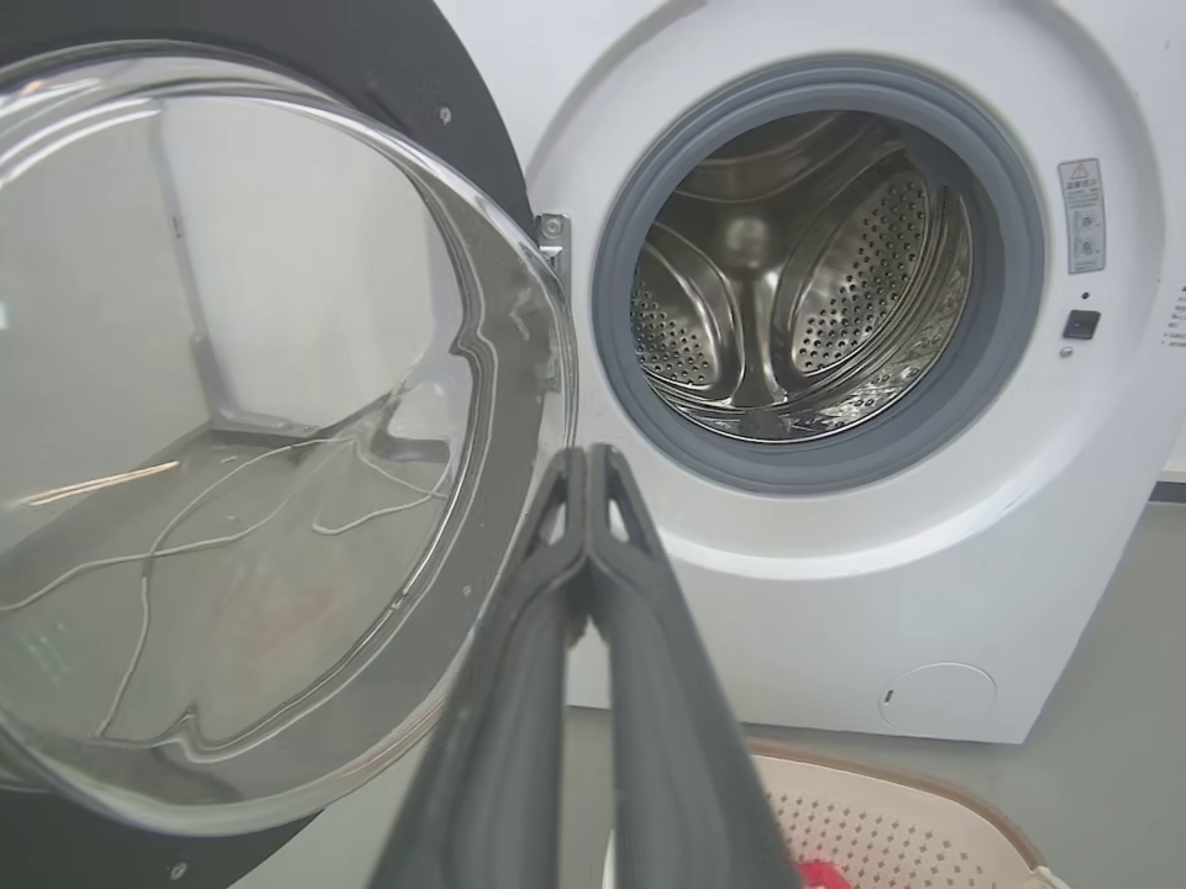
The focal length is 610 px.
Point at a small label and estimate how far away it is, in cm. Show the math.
Position in the image: (1079, 171)
Edge pixels: (1078, 161), (1089, 271)
Span in the image = sqrt((1089 - 1078)^2 + (271 - 161)^2) = 111 px
Physical span ≈ 8.0 cm
Distance from the camera = focal length * physical span / span in the image = 610 * 8.0 / 111 = 44.0 cm
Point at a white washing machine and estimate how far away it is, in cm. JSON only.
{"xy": [798, 217], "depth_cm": 80.0}
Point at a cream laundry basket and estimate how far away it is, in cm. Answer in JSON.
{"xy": [908, 835], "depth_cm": 48.4}
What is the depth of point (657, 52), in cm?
41.2
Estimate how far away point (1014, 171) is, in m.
0.415
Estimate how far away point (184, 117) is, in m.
0.225
